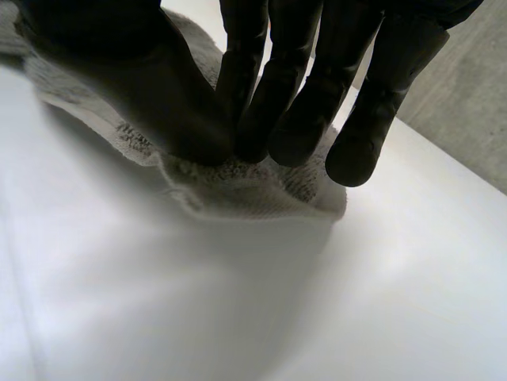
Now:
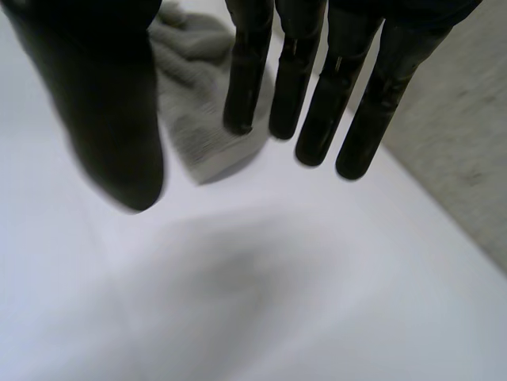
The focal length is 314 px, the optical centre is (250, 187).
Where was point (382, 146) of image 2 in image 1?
[437, 146]
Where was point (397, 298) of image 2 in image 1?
out of view
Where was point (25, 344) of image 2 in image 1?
out of view
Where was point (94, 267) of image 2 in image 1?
out of view
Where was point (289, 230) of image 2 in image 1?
[382, 275]
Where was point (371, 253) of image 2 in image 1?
[503, 296]
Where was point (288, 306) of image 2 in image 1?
out of view
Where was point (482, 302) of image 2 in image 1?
out of view
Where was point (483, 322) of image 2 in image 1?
out of view
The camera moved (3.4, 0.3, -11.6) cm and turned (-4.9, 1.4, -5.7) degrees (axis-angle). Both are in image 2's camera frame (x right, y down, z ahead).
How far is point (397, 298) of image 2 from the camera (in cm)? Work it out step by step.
Match in image 1: out of view, so can't triangulate
Estimated depth ≈ 32.2 cm
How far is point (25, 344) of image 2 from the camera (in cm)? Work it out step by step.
Match in image 1: out of view, so can't triangulate
Estimated depth ≈ 16.6 cm
